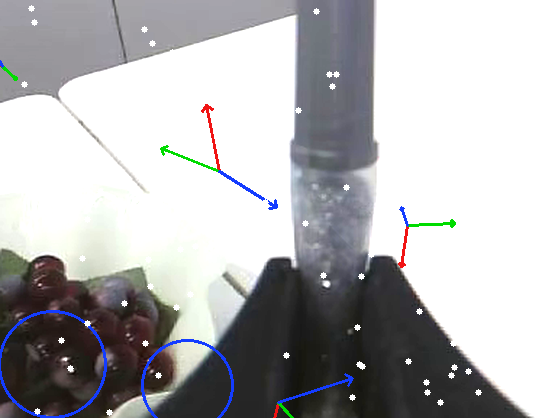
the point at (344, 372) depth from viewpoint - 11 cm
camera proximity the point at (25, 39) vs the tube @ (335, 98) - the tube @ (335, 98)
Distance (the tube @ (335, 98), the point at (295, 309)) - 3 cm
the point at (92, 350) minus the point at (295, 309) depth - 24 cm
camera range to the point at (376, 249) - 47 cm
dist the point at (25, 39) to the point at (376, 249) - 81 cm
